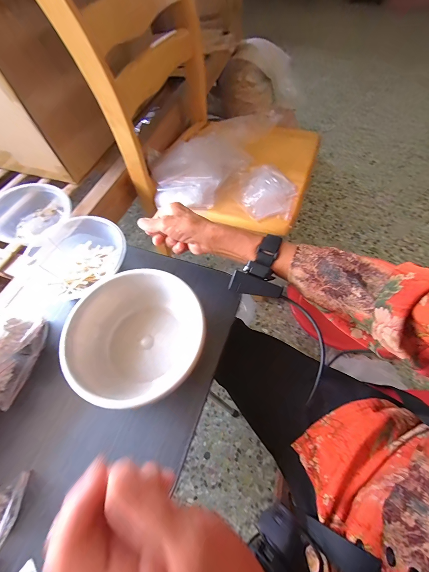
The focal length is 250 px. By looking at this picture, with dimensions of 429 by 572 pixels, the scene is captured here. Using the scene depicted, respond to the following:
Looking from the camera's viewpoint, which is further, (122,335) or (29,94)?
(29,94)

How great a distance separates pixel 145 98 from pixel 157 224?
68.8cm

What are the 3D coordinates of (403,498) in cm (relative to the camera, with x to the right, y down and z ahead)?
(18.5, 20.8, 24.4)

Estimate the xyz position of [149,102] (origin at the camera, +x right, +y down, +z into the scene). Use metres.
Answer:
(-0.219, -0.617, 0.838)

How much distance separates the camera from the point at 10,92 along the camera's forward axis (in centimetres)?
48.3

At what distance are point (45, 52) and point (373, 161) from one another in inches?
55.24

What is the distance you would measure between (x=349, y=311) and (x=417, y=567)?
232 millimetres

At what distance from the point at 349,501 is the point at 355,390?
0.475 feet

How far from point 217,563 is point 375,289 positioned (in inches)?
11.15

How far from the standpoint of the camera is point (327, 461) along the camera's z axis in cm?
35.3

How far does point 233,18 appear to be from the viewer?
969mm

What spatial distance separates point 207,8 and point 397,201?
1135mm

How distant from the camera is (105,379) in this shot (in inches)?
13.86

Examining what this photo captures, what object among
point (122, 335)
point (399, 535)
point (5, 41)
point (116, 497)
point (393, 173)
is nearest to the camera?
point (116, 497)

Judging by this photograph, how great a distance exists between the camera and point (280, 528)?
211 millimetres

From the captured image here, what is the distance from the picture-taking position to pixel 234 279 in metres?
0.339

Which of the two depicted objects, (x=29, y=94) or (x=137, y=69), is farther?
(x=137, y=69)

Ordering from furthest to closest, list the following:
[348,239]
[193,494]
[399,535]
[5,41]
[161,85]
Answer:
[348,239] → [161,85] → [193,494] → [5,41] → [399,535]

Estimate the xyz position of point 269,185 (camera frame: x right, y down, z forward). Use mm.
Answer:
(142, -258, 642)

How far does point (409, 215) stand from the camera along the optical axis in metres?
1.116

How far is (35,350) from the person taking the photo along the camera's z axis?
15.32 inches

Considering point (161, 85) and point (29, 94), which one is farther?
point (161, 85)

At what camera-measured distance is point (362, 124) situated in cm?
143.0
